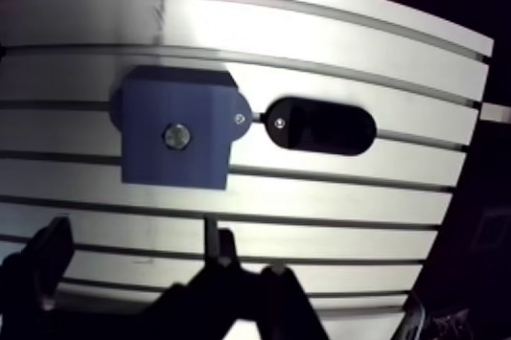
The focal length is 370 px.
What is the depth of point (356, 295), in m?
0.409
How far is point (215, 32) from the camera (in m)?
0.273
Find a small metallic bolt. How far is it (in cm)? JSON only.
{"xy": [176, 136], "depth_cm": 24.0}
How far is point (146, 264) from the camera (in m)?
0.377
